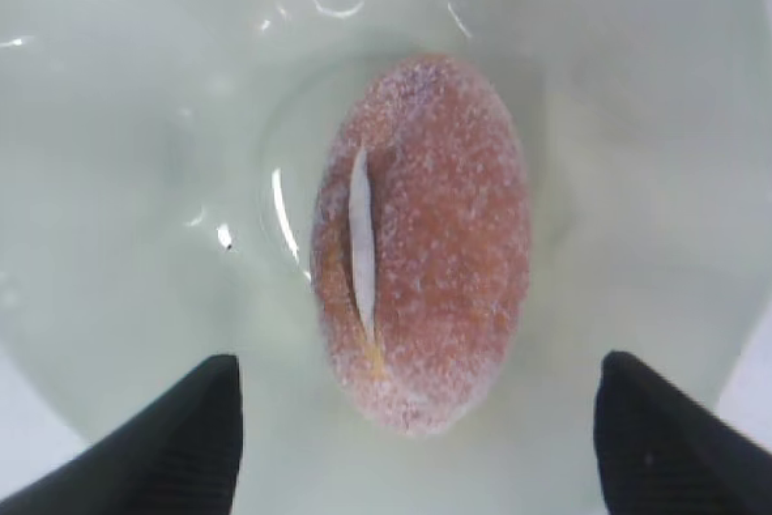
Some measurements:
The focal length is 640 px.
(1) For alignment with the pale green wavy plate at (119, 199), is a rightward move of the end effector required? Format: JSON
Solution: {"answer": false}
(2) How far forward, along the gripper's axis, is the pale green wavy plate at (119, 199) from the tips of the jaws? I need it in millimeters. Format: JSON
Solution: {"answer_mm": 81}
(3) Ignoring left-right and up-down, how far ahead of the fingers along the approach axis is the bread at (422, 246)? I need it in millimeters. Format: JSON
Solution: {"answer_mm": 47}
